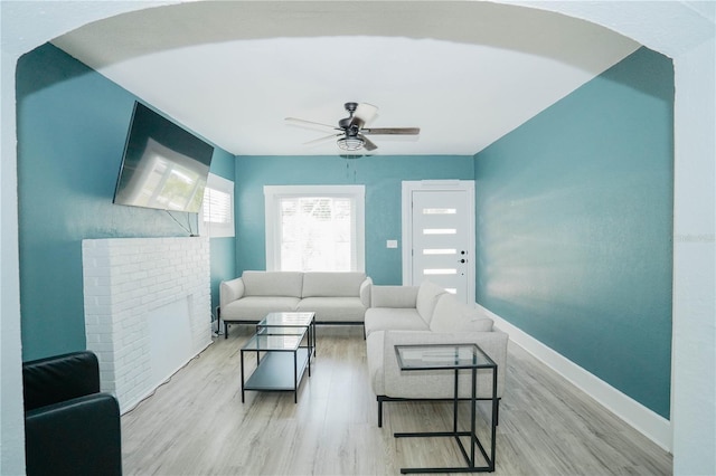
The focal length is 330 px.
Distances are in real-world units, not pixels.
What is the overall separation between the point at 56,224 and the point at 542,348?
4298 millimetres

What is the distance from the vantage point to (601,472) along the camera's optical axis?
1.86 meters

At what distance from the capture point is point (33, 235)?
2.04 meters

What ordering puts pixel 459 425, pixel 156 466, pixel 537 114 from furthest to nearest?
pixel 537 114, pixel 459 425, pixel 156 466

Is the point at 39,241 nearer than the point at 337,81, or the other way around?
the point at 39,241

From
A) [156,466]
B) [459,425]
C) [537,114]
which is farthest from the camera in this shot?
[537,114]

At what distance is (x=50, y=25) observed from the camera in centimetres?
94

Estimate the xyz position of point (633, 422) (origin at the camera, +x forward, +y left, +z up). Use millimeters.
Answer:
(2305, -1911, -1283)

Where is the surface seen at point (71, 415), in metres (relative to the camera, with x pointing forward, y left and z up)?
(1.41, 1.22, -0.75)

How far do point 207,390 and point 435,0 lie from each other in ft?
10.7

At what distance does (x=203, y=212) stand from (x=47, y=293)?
218 centimetres

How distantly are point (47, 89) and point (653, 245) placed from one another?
4.06m

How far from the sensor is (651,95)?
2180 mm

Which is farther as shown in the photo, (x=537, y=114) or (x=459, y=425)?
(x=537, y=114)

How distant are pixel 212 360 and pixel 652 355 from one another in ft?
12.5

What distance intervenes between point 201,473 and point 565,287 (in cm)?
318

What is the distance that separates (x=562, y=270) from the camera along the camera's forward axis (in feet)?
10.3

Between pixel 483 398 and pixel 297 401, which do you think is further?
pixel 297 401

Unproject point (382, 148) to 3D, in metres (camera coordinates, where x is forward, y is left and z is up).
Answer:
(4.87, -0.35, 1.32)

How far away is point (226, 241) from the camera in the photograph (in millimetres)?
5031

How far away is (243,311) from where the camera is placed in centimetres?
419

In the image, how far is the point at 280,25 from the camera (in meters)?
1.95

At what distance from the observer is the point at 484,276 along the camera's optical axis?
5020 millimetres
